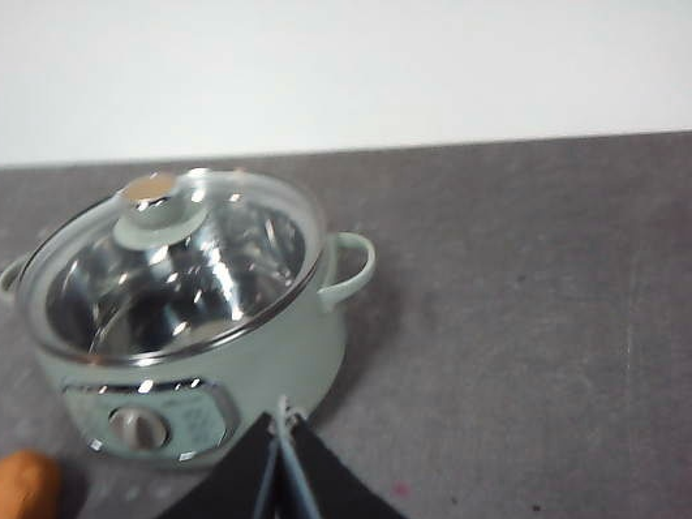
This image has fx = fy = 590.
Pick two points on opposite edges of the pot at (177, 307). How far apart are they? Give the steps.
True size ≈ 22.0 cm
Edges: (60, 394), (326, 232)
Apparent size = √((326 − 60)² + (394 − 232)²) = 311 px
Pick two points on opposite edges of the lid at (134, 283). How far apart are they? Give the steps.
True size ≈ 22.7 cm
Edges: (33, 334), (307, 197)
Apparent size = √((307 − 33)² + (334 − 197)²) = 306 px
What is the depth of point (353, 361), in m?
0.51
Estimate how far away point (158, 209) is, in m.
0.41
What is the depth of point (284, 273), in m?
0.51
